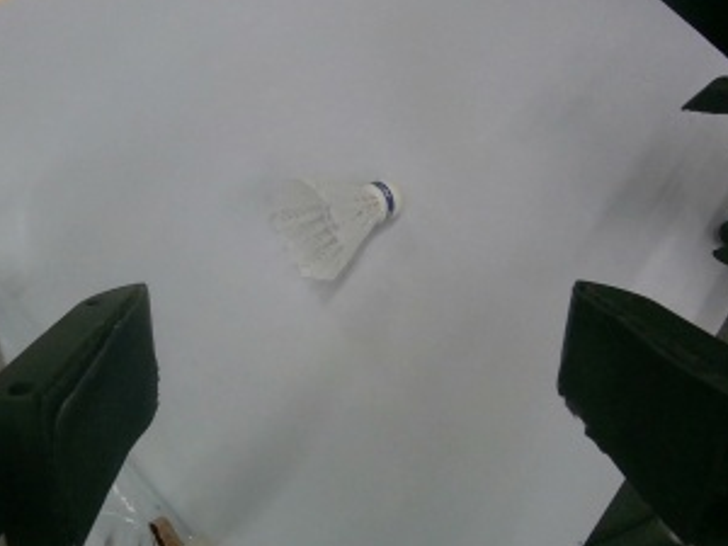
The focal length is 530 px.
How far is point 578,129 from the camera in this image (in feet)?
1.38

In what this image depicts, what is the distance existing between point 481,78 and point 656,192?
0.16 meters

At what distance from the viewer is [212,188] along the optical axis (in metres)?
0.32

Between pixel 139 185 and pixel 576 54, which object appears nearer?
pixel 139 185

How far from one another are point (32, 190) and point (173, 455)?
0.17 m

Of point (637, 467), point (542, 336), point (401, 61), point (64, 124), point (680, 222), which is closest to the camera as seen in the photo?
point (637, 467)

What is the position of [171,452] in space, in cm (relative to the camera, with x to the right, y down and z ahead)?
(-10.5, 9.8, 27.5)

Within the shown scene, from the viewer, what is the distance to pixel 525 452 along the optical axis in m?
0.34

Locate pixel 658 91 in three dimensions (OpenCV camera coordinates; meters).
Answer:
(0.237, -0.147, 0.454)

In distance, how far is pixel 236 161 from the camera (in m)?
0.33

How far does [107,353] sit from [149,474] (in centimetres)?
23.1

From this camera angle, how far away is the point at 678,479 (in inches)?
2.97

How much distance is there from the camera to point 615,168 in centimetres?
42.0

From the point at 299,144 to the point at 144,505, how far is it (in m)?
0.24

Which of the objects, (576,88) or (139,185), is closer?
(139,185)

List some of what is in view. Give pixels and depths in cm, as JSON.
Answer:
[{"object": "shuttlecock", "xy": [333, 224], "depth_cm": 33.2}]

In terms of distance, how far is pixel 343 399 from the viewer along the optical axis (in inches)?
12.29

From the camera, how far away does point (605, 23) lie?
45.9cm
